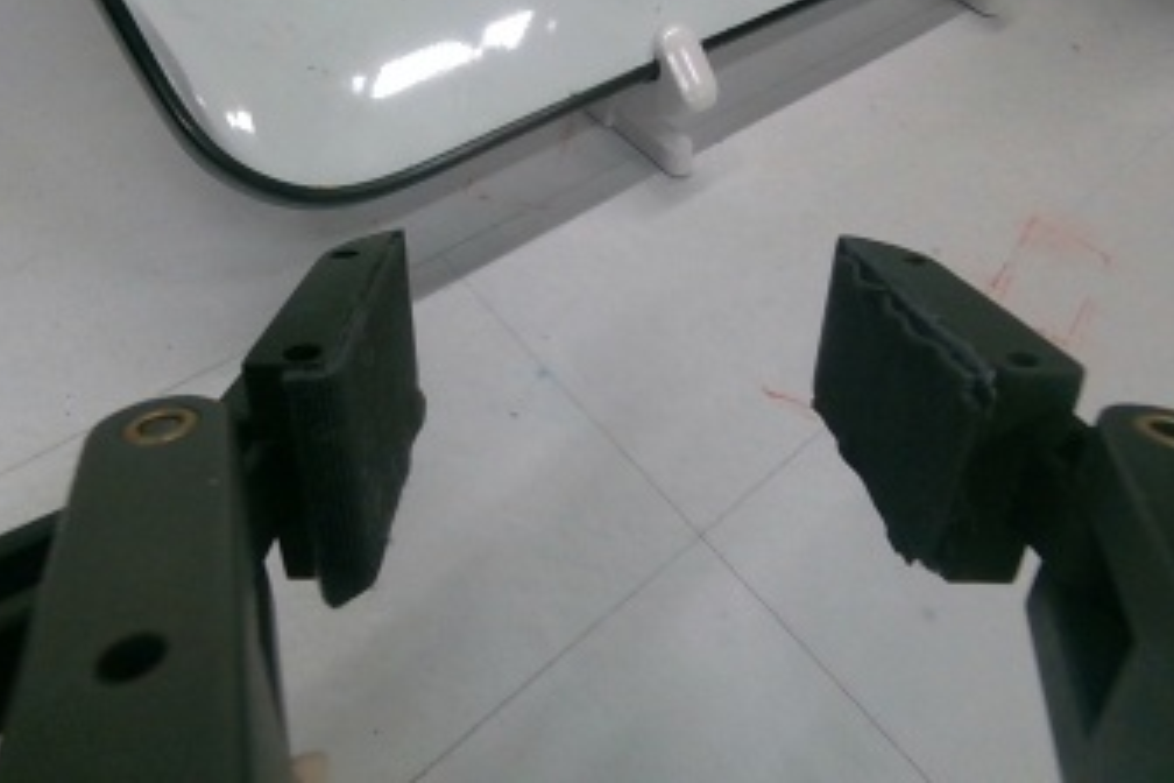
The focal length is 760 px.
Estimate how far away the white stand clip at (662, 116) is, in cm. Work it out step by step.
Real size: about 3.2 cm
Edges: (637, 148), (708, 61)
Apparent size = sqrt((708 - 637)^2 + (148 - 61)^2) = 112 px
Distance = focal length * real size / apparent size = 760 * 3.2 / 112 = 21.7 cm
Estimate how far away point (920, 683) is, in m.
0.14
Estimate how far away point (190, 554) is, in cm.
6.2
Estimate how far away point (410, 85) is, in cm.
16.2
